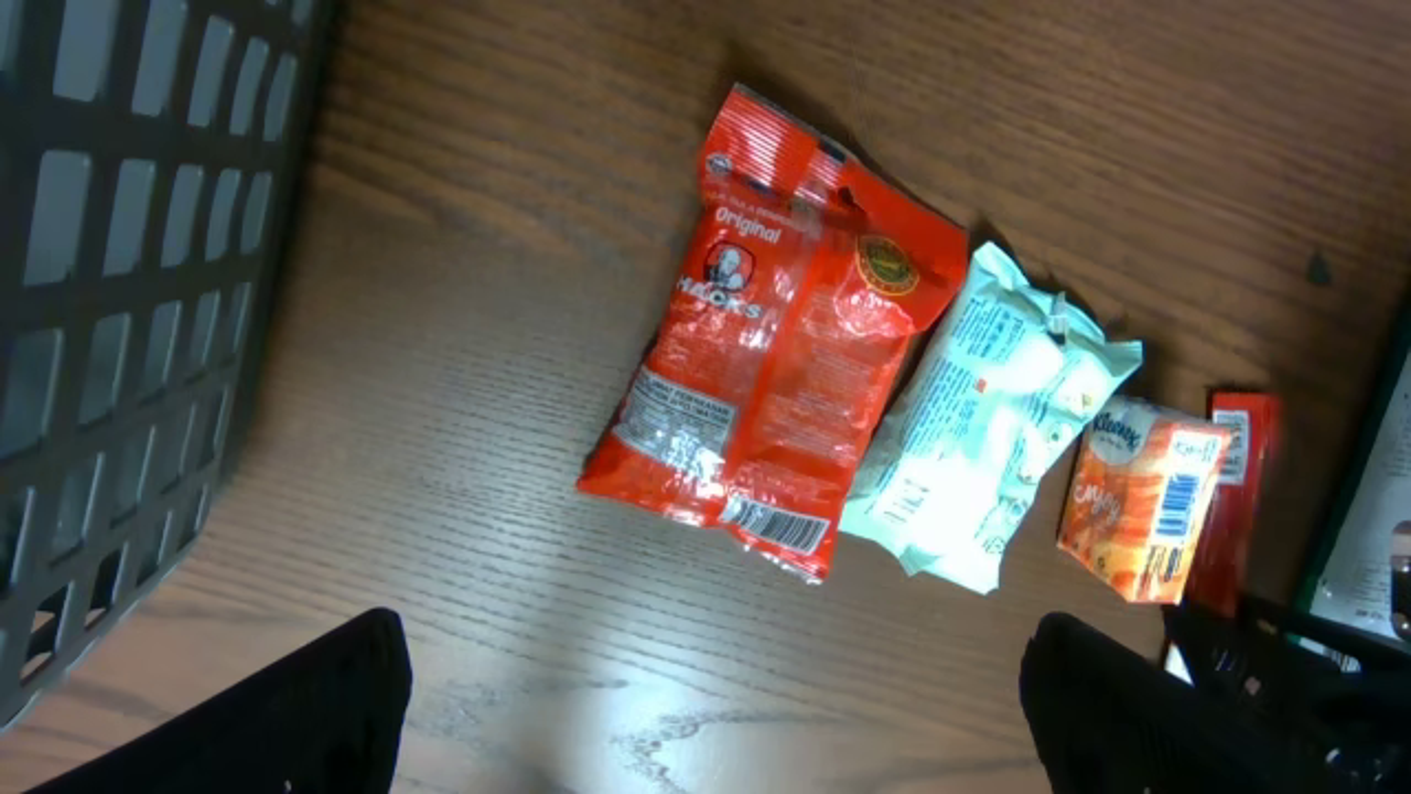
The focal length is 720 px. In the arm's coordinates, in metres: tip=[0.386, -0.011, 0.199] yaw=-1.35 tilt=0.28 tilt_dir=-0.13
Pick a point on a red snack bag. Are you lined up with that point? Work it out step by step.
Red snack bag: pixel (825, 263)
Where the gripper would land: (659, 397)
Offset right in the image: about 0.058 m
Offset up in the image: about 0.049 m
Image right, in the arm's axes = (cos(yaw), sin(yaw)) = (cos(-1.35), sin(-1.35)) = (0.219, -0.976)
Image up, in the arm's axes = (-sin(yaw), cos(yaw)) = (0.976, 0.219)
Move = offset right * image right + offset up * image up = 0.058 * (0.219, -0.976) + 0.049 * (0.976, 0.219) = (0.061, -0.046) m
Target = tip + move = (0.386, -0.011) + (0.061, -0.046) = (0.447, -0.057) m
Length of the move = sqrt(0.061^2 + (-0.046)^2) = 0.076 m
Lined up (within 0.02 m)? 0.076 >= 0.02, so no
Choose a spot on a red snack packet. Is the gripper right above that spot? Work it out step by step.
Red snack packet: pixel (1246, 411)
Where the gripper would land: (659, 397)
Offset right in the image: about 0.264 m
Offset up in the image: about -0.013 m
Image right, in the arm's axes = (cos(yaw), sin(yaw)) = (cos(-1.35), sin(-1.35)) = (0.219, -0.976)
Image up, in the arm's axes = (-sin(yaw), cos(yaw)) = (0.976, 0.219)
Move = offset right * image right + offset up * image up = 0.264 * (0.219, -0.976) + (-0.013) * (0.976, 0.219) = (0.045, -0.261) m
Target = tip + move = (0.386, -0.011) + (0.045, -0.261) = (0.431, -0.272) m
Length of the move = sqrt(0.045^2 + (-0.261)^2) = 0.265 m
Lined up (within 0.02 m)? 0.265 >= 0.02, so no
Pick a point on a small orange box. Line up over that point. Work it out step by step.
Small orange box: pixel (1154, 451)
Where the gripper would land: (659, 397)
Offset right in the image: about 0.187 m
Offset up in the image: about -0.018 m
Image right, in the arm's axes = (cos(yaw), sin(yaw)) = (cos(-1.35), sin(-1.35)) = (0.219, -0.976)
Image up, in the arm's axes = (-sin(yaw), cos(yaw)) = (0.976, 0.219)
Move = offset right * image right + offset up * image up = 0.187 * (0.219, -0.976) + (-0.018) * (0.976, 0.219) = (0.023, -0.186) m
Target = tip + move = (0.386, -0.011) + (0.023, -0.186) = (0.409, -0.197) m
Length of the move = sqrt(0.023^2 + (-0.186)^2) = 0.187 m
Lined up before the move (within 0.02 m)? 0.187 >= 0.02, so no
